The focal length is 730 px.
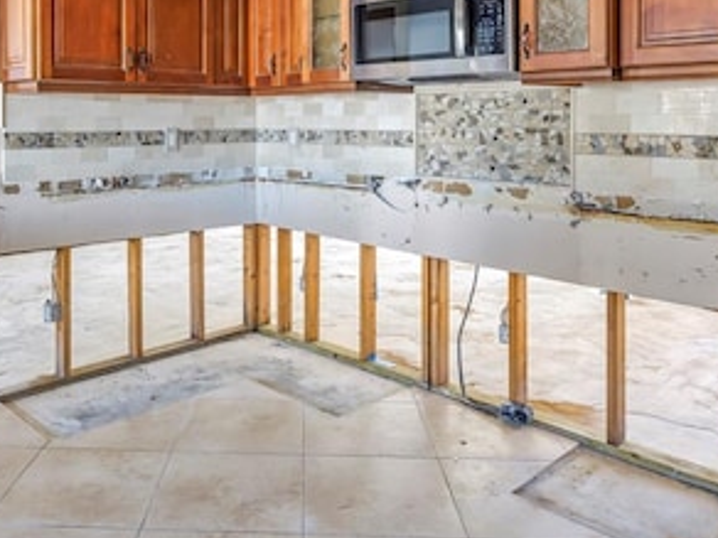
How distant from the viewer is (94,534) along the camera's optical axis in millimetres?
2288

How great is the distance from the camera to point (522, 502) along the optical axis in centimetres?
263

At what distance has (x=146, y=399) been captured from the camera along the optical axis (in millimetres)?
3333

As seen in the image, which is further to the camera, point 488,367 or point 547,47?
point 488,367

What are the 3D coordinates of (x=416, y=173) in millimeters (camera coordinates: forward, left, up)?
(3343, -250, 447)

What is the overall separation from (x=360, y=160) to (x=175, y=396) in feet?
4.64

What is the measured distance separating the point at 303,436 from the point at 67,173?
1596mm

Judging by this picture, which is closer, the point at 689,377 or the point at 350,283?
the point at 689,377

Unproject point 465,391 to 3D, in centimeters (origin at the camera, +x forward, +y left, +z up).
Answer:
(351, -47, -54)

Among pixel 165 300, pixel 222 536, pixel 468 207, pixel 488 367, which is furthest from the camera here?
pixel 165 300

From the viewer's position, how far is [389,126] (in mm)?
3426

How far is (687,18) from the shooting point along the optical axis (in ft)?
7.44

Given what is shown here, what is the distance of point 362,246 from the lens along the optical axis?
12.3 feet

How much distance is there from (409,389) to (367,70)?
1510 millimetres

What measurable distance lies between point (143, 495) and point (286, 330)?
71.3 inches

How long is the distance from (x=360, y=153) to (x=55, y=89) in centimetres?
145

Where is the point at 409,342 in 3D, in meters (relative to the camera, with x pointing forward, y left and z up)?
(4.36, -0.27, -0.40)

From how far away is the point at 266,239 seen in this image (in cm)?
421

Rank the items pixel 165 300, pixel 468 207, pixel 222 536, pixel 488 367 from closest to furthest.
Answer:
pixel 222 536
pixel 468 207
pixel 488 367
pixel 165 300

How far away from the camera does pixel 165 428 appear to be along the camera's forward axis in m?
3.04

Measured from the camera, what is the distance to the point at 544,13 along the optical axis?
2509 mm

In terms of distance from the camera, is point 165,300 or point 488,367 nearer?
point 488,367

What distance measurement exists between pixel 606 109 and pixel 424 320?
1316 millimetres
